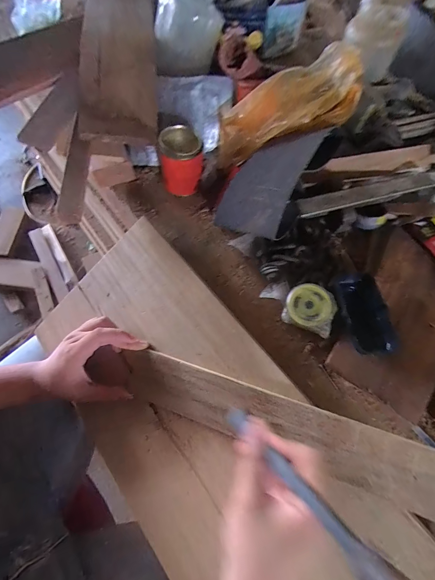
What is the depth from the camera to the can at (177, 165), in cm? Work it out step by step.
Edges: (175, 124), (188, 196)
Actual size across the view ≈ 12.6 cm
Size in the image = √((188 - 175)² + (196 - 124)²) = 73 px
Focal length ≈ 280 px
Distance = focal length × actual size / size in the image = 280 × 12.6 / 73 = 48.3 cm
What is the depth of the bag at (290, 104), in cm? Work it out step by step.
Edges: (218, 148), (363, 70)
Actual size across the view ≈ 28.0 cm
Size in the image = √((363 - 218)² + (148 - 70)²) = 165 px
Distance = focal length × actual size / size in the image = 280 × 28.0 / 165 = 47.5 cm
